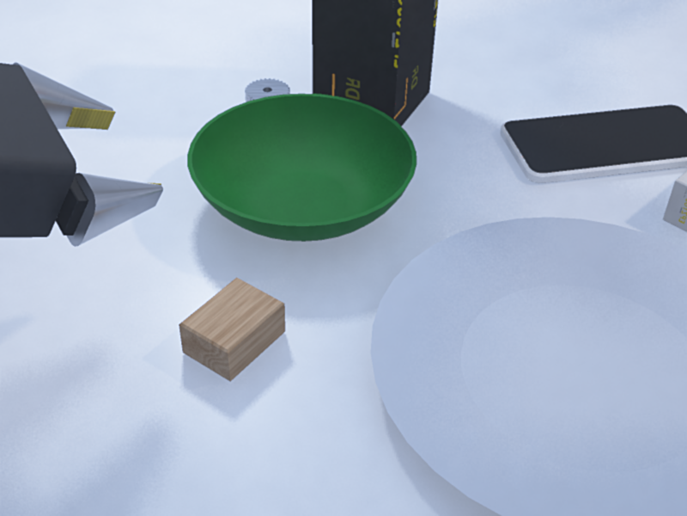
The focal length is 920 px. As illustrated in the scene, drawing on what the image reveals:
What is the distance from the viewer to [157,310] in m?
0.530

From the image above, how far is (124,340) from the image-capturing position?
0.512m

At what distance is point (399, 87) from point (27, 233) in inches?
11.93

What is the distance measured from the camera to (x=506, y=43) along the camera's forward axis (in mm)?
780

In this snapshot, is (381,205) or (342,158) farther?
(342,158)

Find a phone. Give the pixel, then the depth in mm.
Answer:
[598, 143], 654 mm

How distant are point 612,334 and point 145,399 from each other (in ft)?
0.850

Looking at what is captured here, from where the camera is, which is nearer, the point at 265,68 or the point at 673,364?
the point at 673,364

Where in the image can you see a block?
(233, 328)

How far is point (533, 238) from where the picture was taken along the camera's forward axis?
22.25 inches

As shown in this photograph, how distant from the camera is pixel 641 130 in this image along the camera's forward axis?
0.668m

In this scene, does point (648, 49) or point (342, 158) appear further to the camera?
point (648, 49)

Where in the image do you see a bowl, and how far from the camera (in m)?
(301, 165), 0.633 m

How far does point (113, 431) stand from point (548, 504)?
21.6 cm

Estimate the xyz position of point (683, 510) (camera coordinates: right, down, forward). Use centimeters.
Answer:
(15.6, 11.6, 42.2)

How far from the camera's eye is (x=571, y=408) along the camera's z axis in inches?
18.76

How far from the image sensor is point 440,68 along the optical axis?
2.446ft

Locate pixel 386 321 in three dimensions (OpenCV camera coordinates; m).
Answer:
(0.024, 0.035, 0.506)

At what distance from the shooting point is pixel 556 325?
522 mm

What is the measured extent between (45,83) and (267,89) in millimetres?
227
